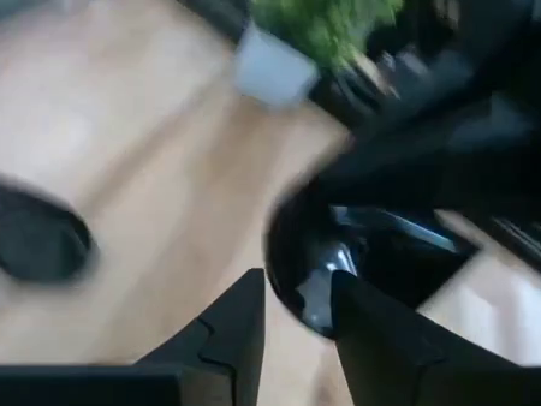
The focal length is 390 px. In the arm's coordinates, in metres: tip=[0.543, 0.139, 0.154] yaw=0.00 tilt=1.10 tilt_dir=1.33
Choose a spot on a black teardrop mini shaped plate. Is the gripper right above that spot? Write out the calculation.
Black teardrop mini shaped plate: at (29, 233)
Going straight down, the gripper lands at: (301, 286)
Gap right in the picture ≈ -0.094 m
Gap up in the picture ≈ 0.074 m
Picture right, in the arm's axes = (cos(yaw), sin(yaw)) = (cos(0.00), sin(0.00)) = (1.000, 0.000)
Picture up, in the arm's axes = (-sin(yaw), cos(yaw)) = (0.000, 1.000)
Move = gap right × picture right + gap up × picture up = -0.094 × (1.000, 0.000) + 0.074 × (0.000, 1.000) = (-0.094, 0.074) m
Goal = tip + move = (0.543, 0.139) + (-0.094, 0.074) = (0.449, 0.213) m
Distance to move = √((-0.094)² + 0.074²) = 0.120 m
Lined up (within 0.02 m)? 0.120 ≥ 0.02, so no
